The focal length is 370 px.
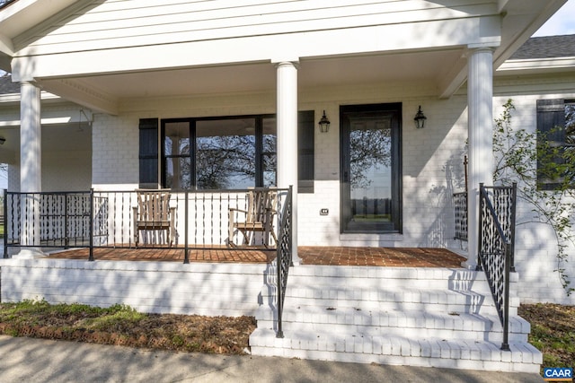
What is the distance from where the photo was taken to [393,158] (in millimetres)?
5766

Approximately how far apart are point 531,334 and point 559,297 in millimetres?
2244

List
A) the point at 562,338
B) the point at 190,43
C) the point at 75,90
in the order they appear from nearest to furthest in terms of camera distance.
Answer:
the point at 562,338 → the point at 190,43 → the point at 75,90

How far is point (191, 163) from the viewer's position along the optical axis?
6.30m

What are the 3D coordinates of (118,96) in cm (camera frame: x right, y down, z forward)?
(-288, -162, 629)

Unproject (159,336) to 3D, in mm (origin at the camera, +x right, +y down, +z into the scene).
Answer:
(-1179, 1340, 3400)

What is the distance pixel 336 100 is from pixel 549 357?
4.18 metres

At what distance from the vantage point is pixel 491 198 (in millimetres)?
3877

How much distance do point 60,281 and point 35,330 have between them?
0.93m

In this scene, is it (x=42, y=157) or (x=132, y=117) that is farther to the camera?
(x=42, y=157)

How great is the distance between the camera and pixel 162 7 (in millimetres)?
4406

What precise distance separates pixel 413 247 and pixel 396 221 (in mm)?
461

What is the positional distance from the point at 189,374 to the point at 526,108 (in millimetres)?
5698

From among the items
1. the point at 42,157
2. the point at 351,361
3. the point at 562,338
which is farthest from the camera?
the point at 42,157

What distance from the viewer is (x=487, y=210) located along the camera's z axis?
3.64 metres

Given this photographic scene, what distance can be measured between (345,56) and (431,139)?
7.33 feet

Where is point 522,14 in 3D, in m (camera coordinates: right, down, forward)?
(2.39, -1.80, 3.76)

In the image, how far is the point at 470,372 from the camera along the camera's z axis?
2838 millimetres

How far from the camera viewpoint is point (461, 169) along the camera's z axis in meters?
5.57

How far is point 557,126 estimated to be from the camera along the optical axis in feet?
17.3

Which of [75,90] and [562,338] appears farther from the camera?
[75,90]

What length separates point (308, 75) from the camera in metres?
5.27

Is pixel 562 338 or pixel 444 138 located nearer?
pixel 562 338
